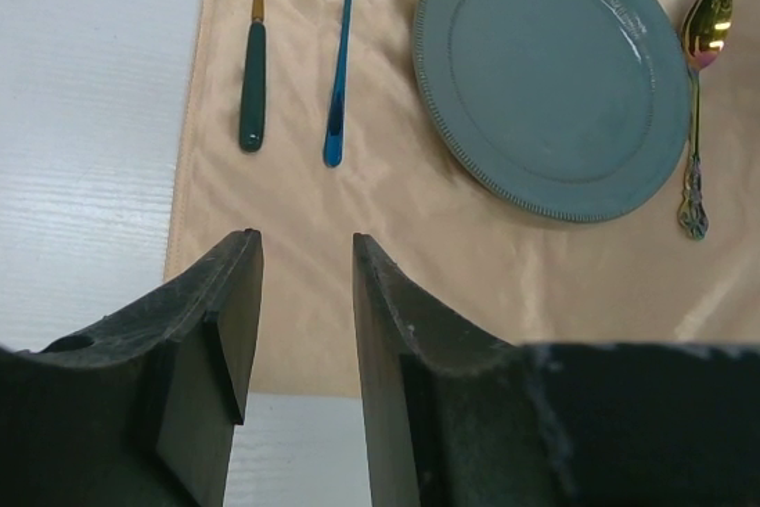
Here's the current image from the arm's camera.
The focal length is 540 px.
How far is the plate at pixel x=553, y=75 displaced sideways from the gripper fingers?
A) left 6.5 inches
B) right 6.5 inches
B
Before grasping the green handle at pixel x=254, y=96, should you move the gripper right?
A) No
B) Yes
A
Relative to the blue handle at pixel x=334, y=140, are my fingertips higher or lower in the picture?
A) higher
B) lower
B
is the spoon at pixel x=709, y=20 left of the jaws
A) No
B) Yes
A
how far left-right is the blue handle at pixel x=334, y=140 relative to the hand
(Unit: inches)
right 0.4 inches
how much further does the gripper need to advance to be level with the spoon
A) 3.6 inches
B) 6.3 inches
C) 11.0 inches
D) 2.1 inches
C
